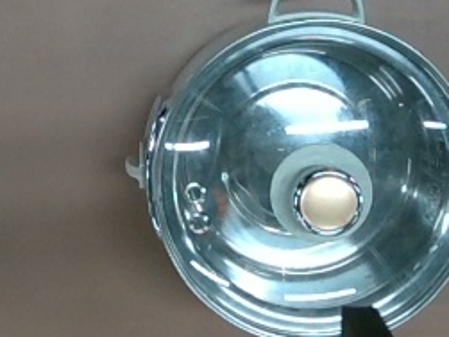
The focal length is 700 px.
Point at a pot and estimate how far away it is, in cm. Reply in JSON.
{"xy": [308, 164], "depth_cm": 48.1}
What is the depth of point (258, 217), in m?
0.58
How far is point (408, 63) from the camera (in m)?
0.52
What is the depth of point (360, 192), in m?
0.47
